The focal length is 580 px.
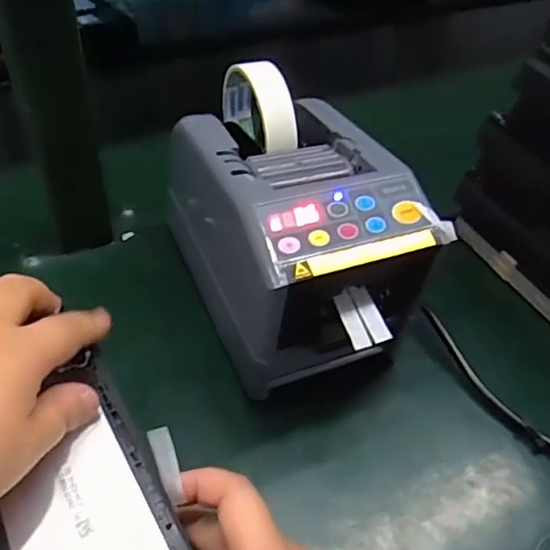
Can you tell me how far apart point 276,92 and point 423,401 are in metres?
0.220

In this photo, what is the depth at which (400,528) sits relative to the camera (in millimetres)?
318

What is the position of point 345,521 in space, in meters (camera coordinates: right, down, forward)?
(0.039, 0.136, 0.318)

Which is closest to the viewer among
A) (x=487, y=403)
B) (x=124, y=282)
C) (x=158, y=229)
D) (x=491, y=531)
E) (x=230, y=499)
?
(x=230, y=499)

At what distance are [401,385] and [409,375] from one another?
0.012m

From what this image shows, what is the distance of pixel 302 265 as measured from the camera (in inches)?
11.19

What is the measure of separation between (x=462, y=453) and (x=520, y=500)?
0.040 meters

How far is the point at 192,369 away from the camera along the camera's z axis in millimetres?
378

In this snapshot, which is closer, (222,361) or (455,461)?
(455,461)

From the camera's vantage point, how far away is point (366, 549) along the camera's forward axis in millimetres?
308

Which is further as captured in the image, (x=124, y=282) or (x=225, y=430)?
(x=124, y=282)

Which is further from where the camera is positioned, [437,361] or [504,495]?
[437,361]

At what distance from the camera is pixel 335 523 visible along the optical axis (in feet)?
1.041

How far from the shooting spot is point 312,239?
11.48 inches

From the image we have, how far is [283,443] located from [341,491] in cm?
4.4

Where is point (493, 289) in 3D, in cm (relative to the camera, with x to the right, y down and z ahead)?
(18.1, 1.2, 47.7)

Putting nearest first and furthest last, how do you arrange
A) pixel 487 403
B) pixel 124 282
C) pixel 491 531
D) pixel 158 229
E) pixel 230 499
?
pixel 230 499, pixel 491 531, pixel 487 403, pixel 124 282, pixel 158 229

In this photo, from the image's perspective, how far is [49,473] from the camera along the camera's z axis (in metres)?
0.248

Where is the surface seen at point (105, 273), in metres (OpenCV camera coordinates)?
(-0.128, -0.001, 0.434)

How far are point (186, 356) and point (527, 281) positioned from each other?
0.269 meters

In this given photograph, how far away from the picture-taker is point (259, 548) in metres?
0.230

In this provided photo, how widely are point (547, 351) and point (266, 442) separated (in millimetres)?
241

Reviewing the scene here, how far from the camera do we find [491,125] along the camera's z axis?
44.4cm
